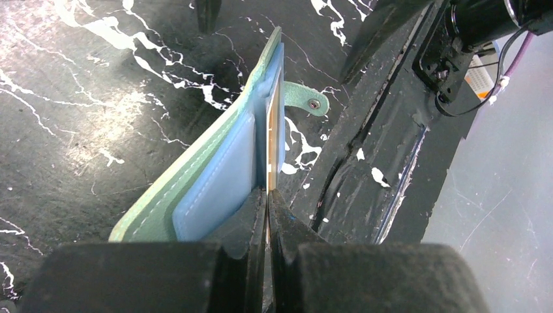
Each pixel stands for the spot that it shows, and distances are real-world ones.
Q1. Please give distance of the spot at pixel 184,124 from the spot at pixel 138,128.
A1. About 31 millimeters

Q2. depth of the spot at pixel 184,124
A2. About 205 millimeters

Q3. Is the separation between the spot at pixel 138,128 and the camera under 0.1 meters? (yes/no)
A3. No

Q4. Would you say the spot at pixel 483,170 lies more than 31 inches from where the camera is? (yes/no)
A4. No

